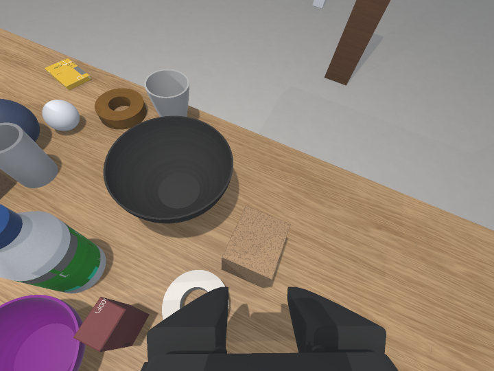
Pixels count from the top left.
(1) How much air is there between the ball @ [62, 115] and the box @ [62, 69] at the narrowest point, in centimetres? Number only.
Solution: 6.0
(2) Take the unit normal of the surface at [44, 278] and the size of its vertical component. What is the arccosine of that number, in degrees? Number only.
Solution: 90
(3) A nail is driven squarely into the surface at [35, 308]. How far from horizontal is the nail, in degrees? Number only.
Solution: 26
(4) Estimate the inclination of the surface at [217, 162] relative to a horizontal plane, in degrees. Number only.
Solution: 57
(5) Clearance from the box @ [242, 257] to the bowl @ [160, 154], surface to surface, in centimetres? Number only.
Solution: 2.7
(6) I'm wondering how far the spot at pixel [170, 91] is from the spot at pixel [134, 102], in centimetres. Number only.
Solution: 5.9
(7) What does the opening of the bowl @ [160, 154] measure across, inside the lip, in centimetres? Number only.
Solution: 13.5
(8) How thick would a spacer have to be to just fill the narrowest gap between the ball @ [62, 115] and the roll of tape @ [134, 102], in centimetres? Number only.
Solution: 2.2
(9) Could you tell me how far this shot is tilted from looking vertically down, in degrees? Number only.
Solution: 31
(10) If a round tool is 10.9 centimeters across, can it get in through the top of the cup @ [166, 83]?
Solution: no
